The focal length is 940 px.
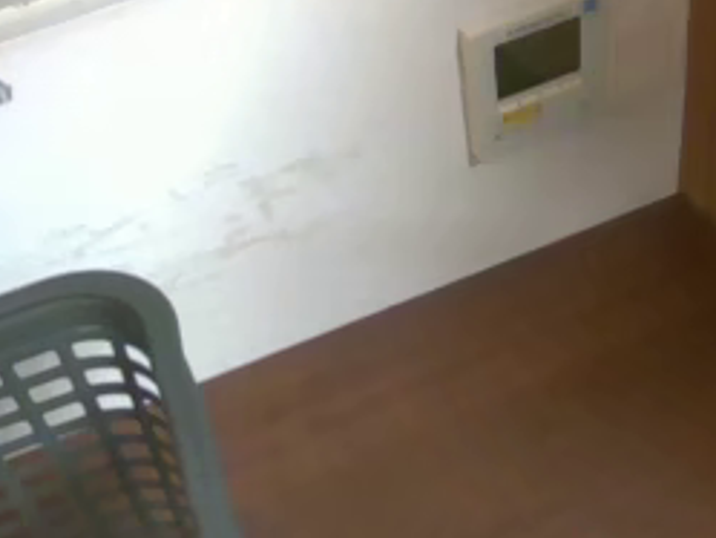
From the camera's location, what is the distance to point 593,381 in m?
0.792

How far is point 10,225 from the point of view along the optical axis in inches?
27.78

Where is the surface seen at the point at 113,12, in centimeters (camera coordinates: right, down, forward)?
(-16.5, -17.2, 64.0)

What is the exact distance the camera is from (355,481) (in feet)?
2.477

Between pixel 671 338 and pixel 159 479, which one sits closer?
pixel 159 479

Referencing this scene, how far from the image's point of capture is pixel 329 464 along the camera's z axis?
77.2 centimetres

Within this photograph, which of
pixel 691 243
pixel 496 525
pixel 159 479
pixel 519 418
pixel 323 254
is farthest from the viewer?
pixel 691 243

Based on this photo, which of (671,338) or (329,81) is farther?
(671,338)

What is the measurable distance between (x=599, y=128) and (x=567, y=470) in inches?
12.64

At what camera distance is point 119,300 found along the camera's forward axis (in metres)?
0.545

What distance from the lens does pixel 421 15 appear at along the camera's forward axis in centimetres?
72.4

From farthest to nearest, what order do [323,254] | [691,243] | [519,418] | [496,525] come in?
[691,243], [323,254], [519,418], [496,525]

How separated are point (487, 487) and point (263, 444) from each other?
7.75 inches

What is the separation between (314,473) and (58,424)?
22.6 cm

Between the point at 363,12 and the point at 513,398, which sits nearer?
the point at 363,12

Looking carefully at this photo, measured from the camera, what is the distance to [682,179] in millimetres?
937

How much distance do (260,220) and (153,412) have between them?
9.15 inches

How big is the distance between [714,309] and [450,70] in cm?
32.1

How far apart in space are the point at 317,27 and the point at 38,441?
13.93 inches

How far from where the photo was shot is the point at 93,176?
2.315 feet

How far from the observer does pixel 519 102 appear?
0.800 m

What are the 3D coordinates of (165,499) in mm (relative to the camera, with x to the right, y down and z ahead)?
(-142, 170, 685)

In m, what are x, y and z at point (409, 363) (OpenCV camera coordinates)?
(0.047, 0.086, 0.839)
